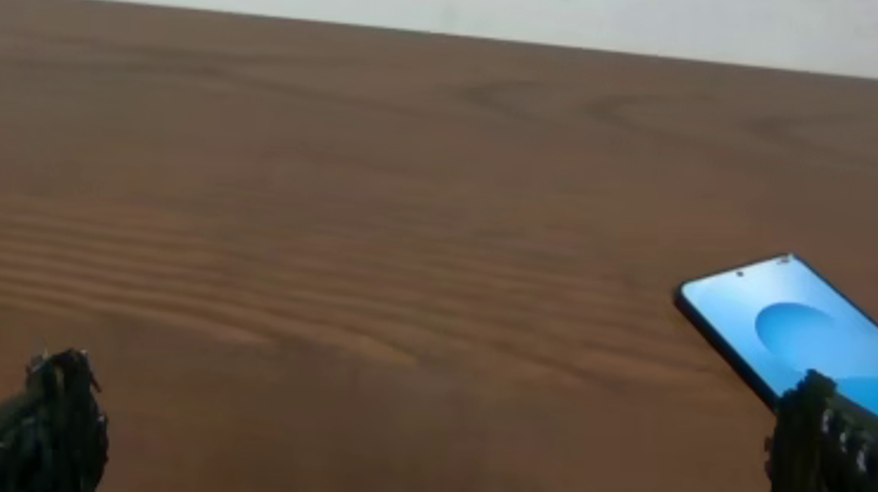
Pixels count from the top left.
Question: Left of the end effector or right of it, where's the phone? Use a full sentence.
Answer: In the photo, the phone is found to the right of the gripper.

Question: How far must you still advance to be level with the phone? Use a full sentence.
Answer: The gripper's remaining advance to be level with the phone is 0.208m.

